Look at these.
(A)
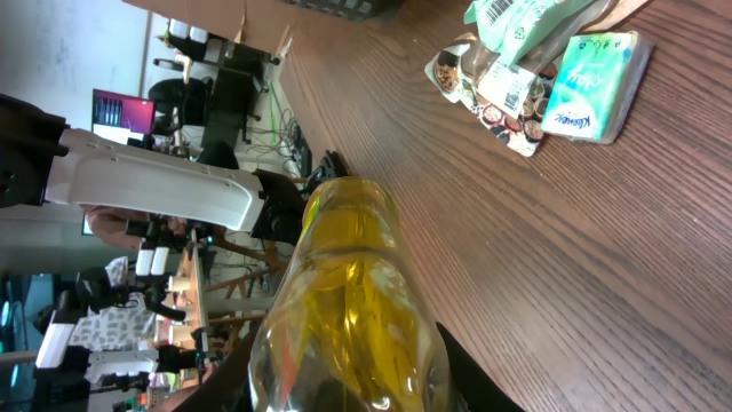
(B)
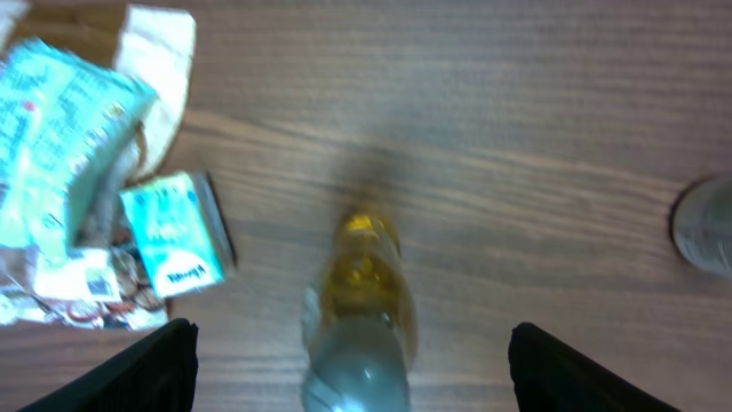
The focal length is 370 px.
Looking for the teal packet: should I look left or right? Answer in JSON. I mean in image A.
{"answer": "right"}

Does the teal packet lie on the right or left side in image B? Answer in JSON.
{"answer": "left"}

